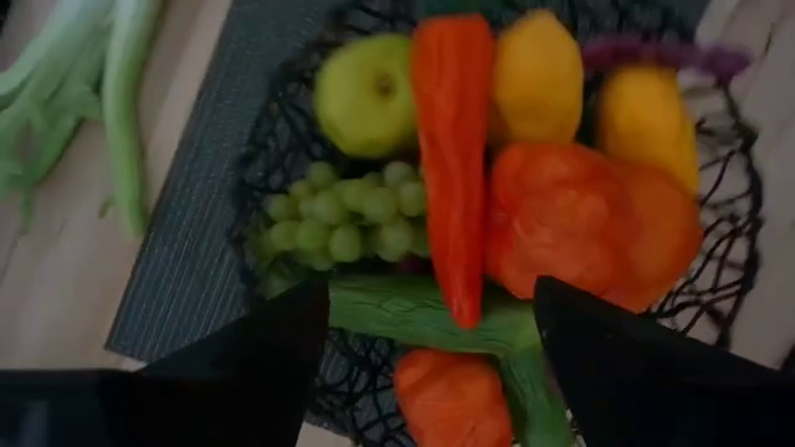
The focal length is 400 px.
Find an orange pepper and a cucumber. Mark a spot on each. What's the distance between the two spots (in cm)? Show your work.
Orange pepper: at (449, 385), depth ~ 21.1 cm
Cucumber: at (385, 306), depth ~ 22.6 cm
Offset across the image ~ 5.2 cm
Depth offset = 22.6 - 21.1 = 1.5 cm
Straight-line distance = sqrt(offset across the image**2 + depth offset**2) = sqrt(5.2**2 + 1.5**2) = 5.4 cm
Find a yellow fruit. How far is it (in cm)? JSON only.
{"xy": [644, 123], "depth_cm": 22.1}
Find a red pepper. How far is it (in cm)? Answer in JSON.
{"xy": [454, 39], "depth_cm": 19.2}
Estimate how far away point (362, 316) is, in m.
0.234
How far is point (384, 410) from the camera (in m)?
0.271
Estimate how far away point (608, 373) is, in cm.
7.7
